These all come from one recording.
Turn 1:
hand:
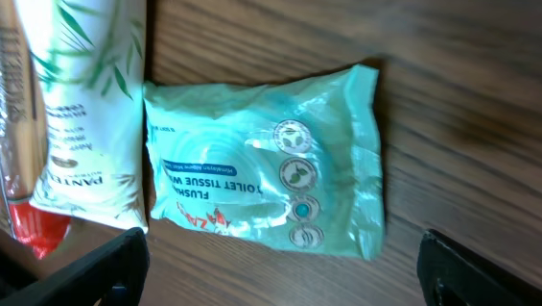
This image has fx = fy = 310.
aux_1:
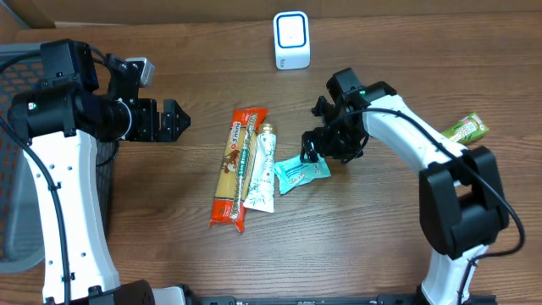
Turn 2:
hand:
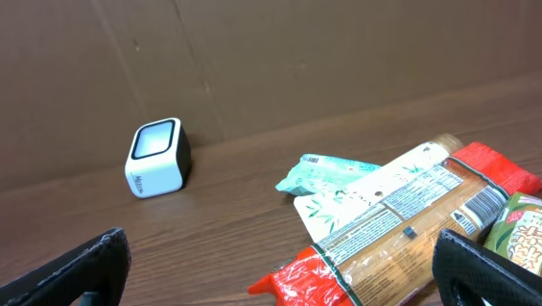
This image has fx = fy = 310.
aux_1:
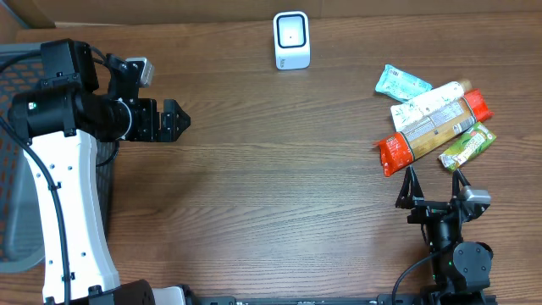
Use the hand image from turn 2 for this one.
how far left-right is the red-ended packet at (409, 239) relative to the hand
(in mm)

Right by 108 mm.

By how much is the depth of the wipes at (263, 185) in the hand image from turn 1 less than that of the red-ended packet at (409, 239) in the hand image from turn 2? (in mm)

136 mm.

